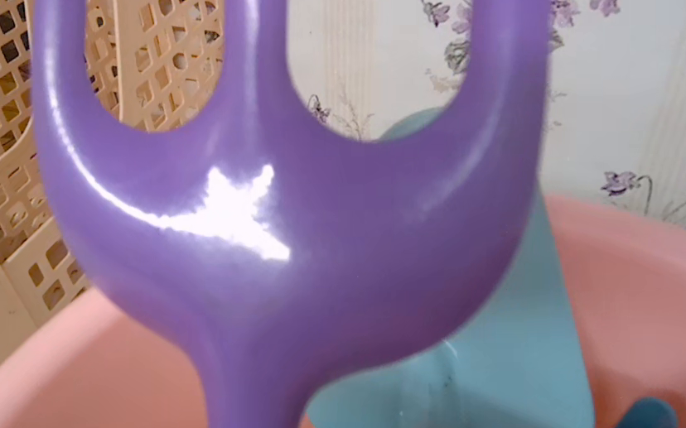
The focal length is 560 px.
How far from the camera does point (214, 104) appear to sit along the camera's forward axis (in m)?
0.074

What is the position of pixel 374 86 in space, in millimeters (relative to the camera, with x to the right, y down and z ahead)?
(21, -96, 449)

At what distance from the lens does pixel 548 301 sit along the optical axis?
158 millimetres

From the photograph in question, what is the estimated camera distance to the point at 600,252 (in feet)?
0.534

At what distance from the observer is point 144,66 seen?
0.344 meters

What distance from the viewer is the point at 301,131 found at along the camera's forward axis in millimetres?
74

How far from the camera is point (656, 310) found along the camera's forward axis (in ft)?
0.525

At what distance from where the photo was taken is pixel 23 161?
356 millimetres

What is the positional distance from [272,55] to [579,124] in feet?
1.259

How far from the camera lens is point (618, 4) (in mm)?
368

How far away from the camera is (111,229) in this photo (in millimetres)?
72

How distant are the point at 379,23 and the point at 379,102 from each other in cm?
6.1

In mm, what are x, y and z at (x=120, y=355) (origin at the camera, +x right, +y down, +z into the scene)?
(-58, 34, 139)

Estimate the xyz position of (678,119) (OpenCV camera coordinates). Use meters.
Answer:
(0.203, -0.057, 0.393)

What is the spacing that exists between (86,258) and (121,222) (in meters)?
0.011
